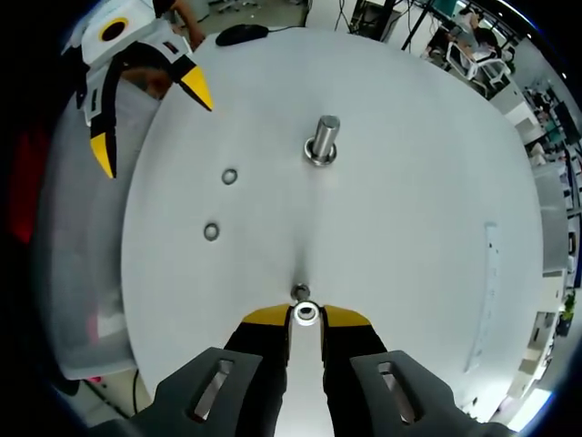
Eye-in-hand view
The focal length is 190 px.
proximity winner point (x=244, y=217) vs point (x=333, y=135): Point (x=333, y=135)
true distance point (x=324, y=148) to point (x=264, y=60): 8.9 inches
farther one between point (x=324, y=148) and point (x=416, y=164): Point (x=416, y=164)
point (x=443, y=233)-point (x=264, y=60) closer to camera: Point (x=443, y=233)
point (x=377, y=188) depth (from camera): 8.3 inches
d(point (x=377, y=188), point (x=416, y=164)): 3.1 inches
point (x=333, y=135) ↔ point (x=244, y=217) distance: 4.7 inches
